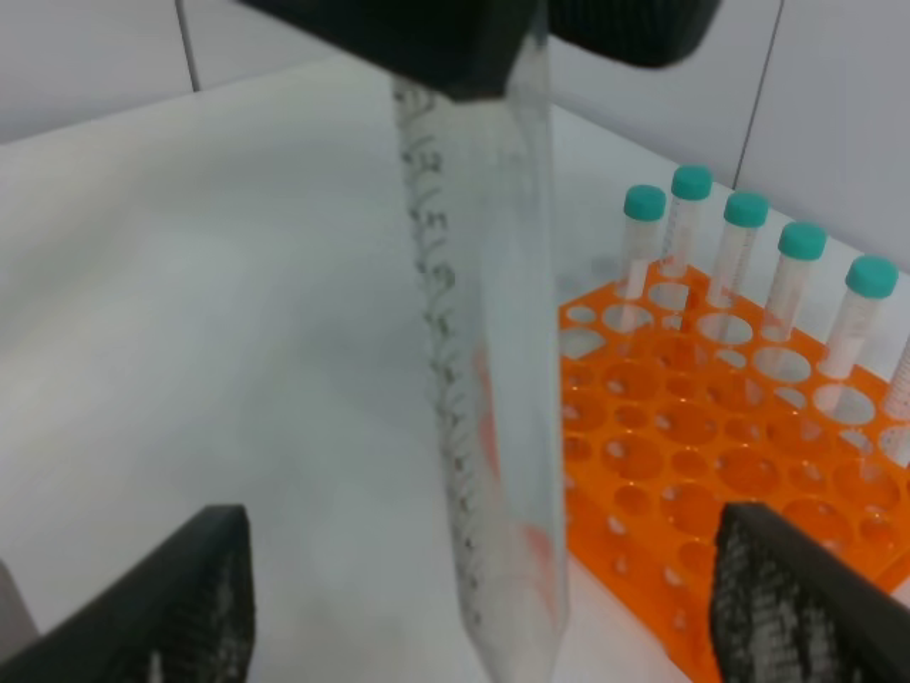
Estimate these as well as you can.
the rack seen at [713, 471] left or right of hand: Right.
